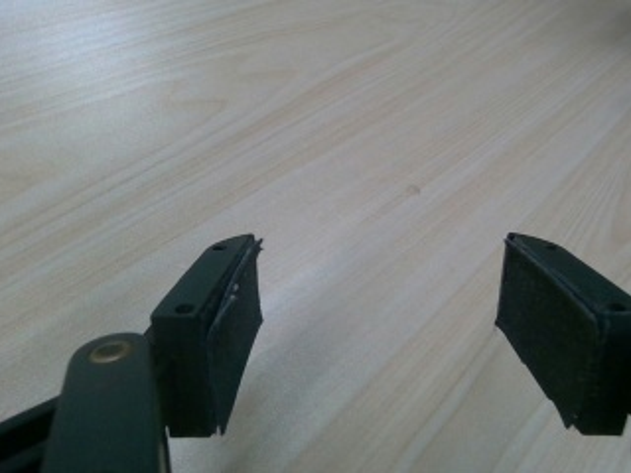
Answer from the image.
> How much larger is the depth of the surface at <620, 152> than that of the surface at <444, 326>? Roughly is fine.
75 mm more distance.
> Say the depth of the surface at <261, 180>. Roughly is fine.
It's 179 mm away.
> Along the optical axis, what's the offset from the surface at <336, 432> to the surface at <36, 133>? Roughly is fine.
It's 39 mm farther away.
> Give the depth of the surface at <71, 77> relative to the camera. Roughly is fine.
That's 191 mm.
